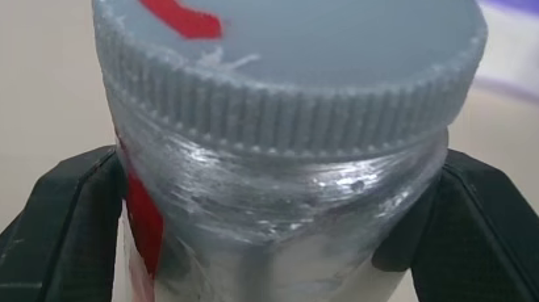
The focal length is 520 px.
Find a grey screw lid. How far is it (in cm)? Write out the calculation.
Location: (346, 53)
Edge pixels: (95, 25), (483, 47)
Span in the image = sqrt((483 - 95)^2 + (47 - 25)^2) = 389 px
Actual span: about 5.0 cm
Distance = focal length * actual span / span in the image = 520 * 5.0 / 389 = 6.7 cm
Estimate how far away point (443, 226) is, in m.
0.077
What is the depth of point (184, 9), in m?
0.066
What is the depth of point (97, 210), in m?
0.079
